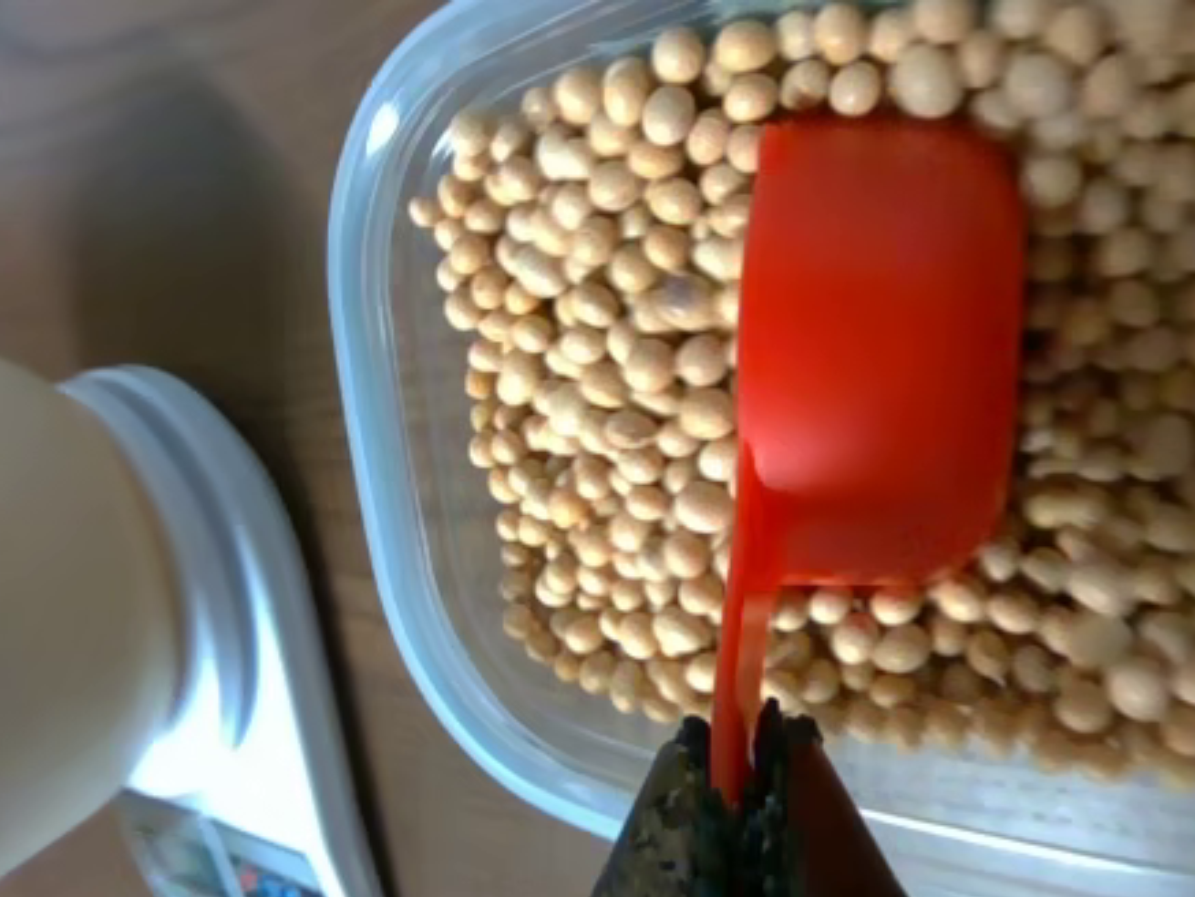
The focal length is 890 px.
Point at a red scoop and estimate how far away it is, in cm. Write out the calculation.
Pixel: (876, 378)
Endpoints: (742, 456), (1007, 474)
Apparent size = sqrt((1007 - 742)^2 + (474 - 456)^2) = 266 px
Real size: about 3.0 cm
Depth = focal length * real size / apparent size = 890 * 3.0 / 266 = 10.0 cm
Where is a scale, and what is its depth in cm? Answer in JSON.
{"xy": [239, 802], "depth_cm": 29.9}
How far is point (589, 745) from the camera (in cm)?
13.6
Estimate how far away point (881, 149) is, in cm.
9.9
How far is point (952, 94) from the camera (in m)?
0.10
